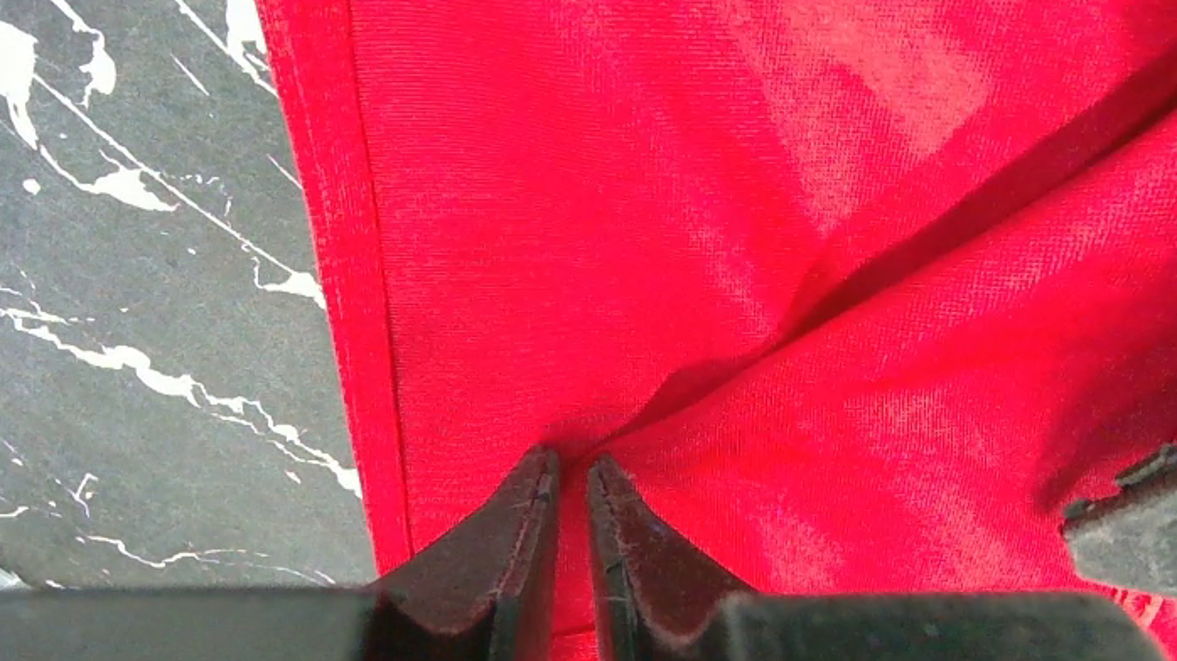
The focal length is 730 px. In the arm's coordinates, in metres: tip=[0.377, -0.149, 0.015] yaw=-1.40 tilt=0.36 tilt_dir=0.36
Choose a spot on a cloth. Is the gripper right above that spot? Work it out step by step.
Cloth: at (791, 230)
Spot straight below the gripper: (570, 462)
Gap right in the image ≈ 0.037 m
Gap up in the image ≈ 0.051 m
Image right, in the arm's axes = (cos(yaw), sin(yaw)) = (cos(-1.40), sin(-1.40)) = (0.170, -0.985)
Image up, in the arm's axes = (-sin(yaw), cos(yaw)) = (0.985, 0.170)
Move = gap right × image right + gap up × image up = 0.037 × (0.170, -0.985) + 0.051 × (0.985, 0.170) = (0.057, -0.028) m
Goal = tip + move = (0.377, -0.149) + (0.057, -0.028) = (0.434, -0.177) m
Length of the move = √(0.057² + (-0.028)²) = 0.064 m
Lined up (within 0.02 m)? 0.064 ≥ 0.02, so no
